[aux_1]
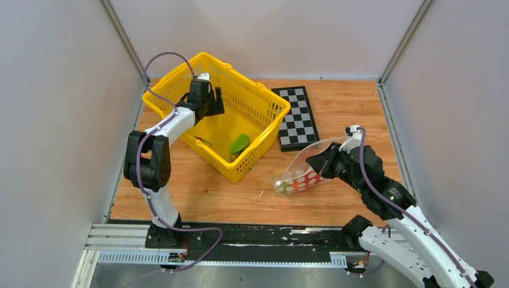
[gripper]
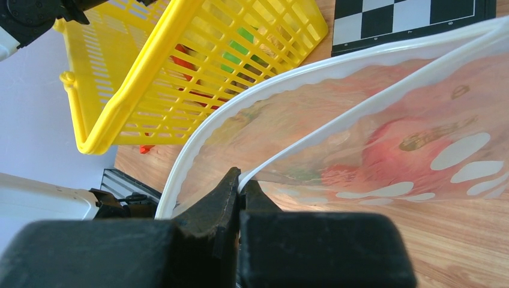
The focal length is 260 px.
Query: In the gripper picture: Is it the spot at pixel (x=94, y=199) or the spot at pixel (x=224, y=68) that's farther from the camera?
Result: The spot at pixel (x=94, y=199)
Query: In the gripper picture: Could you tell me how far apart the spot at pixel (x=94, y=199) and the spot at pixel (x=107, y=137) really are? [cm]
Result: Around 25.9 cm
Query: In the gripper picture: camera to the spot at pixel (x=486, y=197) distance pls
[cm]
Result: Around 25.2 cm
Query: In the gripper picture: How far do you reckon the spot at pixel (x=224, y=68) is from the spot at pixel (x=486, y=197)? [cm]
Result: Around 31.5 cm
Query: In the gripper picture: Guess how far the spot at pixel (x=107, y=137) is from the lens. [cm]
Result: Around 27.7 cm
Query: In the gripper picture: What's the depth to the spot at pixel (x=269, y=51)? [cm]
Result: Around 34.0 cm
